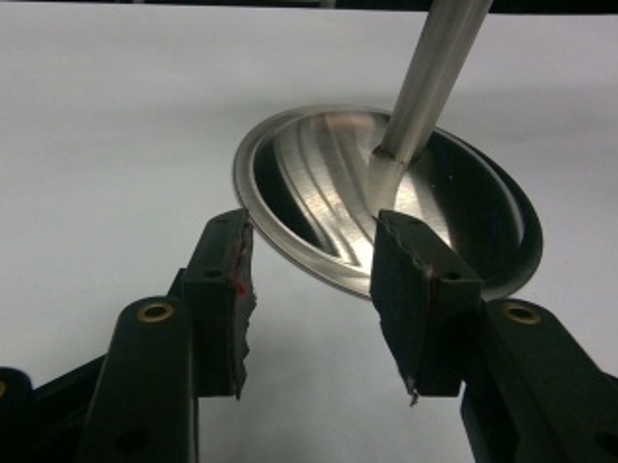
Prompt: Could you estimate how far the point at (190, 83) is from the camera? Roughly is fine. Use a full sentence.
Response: Looking through the camera, the point at (190, 83) is about 10 inches away.

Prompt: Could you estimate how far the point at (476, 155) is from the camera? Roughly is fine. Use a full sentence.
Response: Looking through the camera, the point at (476, 155) is about 9 inches away.

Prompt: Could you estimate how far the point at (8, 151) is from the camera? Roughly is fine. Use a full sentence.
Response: Looking through the camera, the point at (8, 151) is about 7 inches away.

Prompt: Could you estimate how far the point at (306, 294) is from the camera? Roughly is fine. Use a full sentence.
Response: Looking through the camera, the point at (306, 294) is about 6 inches away.

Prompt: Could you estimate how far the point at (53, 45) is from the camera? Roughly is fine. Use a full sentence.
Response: Looking through the camera, the point at (53, 45) is about 10 inches away.

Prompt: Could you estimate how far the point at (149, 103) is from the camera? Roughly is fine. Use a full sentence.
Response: Looking through the camera, the point at (149, 103) is about 9 inches away.

